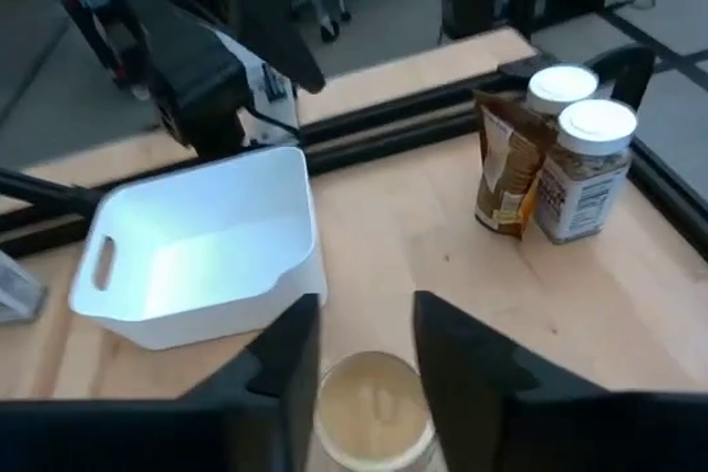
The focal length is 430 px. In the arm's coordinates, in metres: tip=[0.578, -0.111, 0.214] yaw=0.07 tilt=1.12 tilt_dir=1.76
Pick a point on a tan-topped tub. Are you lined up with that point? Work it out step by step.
Tan-topped tub: pixel (374, 409)
Where the gripper would land if it went straight down: (406, 438)
Offset right in the picture ≈ -0.013 m
Offset up in the picture ≈ 0.014 m
Picture right, in the arm's axes = (cos(yaw), sin(yaw)) = (cos(0.07), sin(0.07)) = (0.998, 0.070)
Picture up, in the arm's axes = (-sin(yaw), cos(yaw)) = (-0.070, 0.998)
Move = offset right * picture right + offset up * picture up = -0.013 * (0.998, 0.070) + 0.014 * (-0.070, 0.998) = (-0.014, 0.013) m
Target = tip + move = (0.578, -0.111) + (-0.014, 0.013) = (0.564, -0.098) m
Distance to move = sqrt((-0.014)^2 + 0.013^2) = 0.019 m
Lined up (within 0.02 m)? 0.019 < 0.02, so yes
